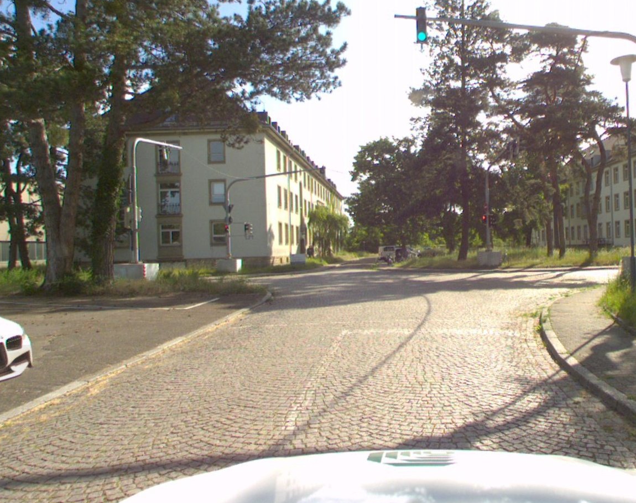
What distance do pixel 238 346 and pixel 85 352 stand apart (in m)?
2.33

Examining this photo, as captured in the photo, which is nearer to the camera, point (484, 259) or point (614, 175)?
point (484, 259)

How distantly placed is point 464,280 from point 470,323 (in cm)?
1326

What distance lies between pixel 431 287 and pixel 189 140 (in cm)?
3387

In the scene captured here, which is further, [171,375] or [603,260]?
[603,260]

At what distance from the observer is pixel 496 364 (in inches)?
264

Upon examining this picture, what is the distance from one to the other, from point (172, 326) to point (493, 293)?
32.0ft

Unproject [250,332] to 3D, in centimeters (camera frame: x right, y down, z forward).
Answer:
(-122, 156, 1086)

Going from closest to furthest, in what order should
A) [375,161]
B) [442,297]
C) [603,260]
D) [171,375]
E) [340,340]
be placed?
1. [171,375]
2. [340,340]
3. [442,297]
4. [603,260]
5. [375,161]

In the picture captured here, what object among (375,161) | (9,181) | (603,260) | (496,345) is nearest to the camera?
(496,345)

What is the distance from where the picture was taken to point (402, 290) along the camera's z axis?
1863 cm

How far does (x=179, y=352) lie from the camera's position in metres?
9.28

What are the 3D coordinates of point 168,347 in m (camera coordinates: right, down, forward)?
(-2.48, 1.63, 9.82)

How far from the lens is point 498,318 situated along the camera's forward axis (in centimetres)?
1104

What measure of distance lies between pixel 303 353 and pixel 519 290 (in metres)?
11.6

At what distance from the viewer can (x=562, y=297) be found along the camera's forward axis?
13967 mm

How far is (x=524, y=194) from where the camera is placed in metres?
35.2

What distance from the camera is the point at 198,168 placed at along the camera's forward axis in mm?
48160

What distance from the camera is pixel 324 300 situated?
1648 cm

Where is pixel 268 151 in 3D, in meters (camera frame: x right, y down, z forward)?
(-3.97, -8.66, 48.45)

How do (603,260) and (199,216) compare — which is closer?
(603,260)

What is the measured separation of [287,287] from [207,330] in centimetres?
1143

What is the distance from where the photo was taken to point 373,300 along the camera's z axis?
15288 mm
